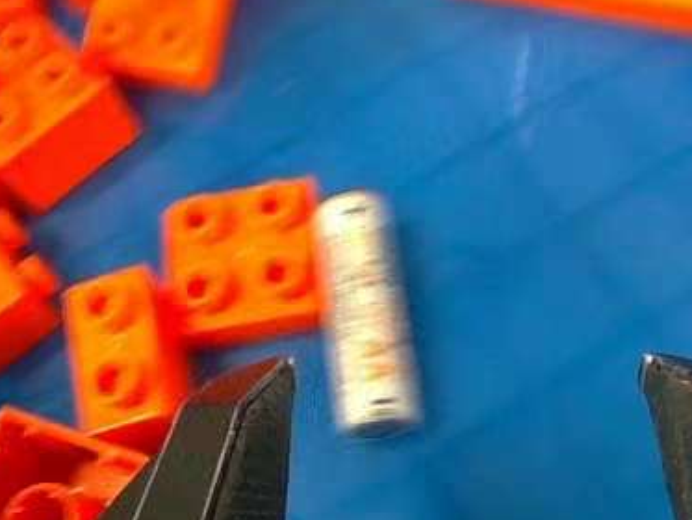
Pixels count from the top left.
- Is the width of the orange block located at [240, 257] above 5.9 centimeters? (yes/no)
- No
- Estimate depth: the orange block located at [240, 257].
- 15.2 centimeters from the camera.
